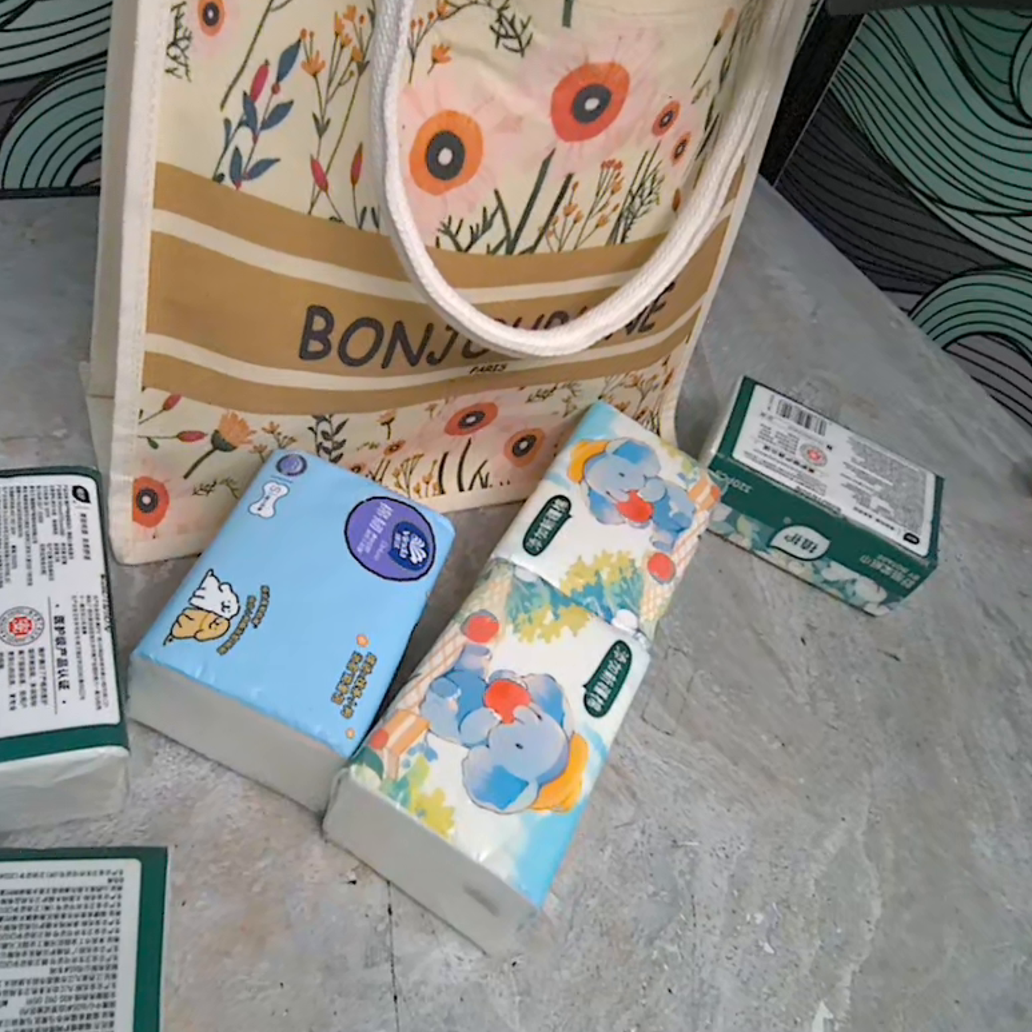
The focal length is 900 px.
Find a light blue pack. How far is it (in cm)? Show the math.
Location: (267, 657)
Edges: (216, 759), (361, 478)
Apparent span = sqrt((361 - 216)^2 + (759 - 478)^2) = 316 px
Actual span ≈ 13.8 cm
Depth = focal length * actual span / apparent span = 900 * 13.8 / 316 = 39.3 cm
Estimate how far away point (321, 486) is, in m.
0.428
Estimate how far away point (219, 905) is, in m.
0.363
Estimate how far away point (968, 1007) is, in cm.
41.9
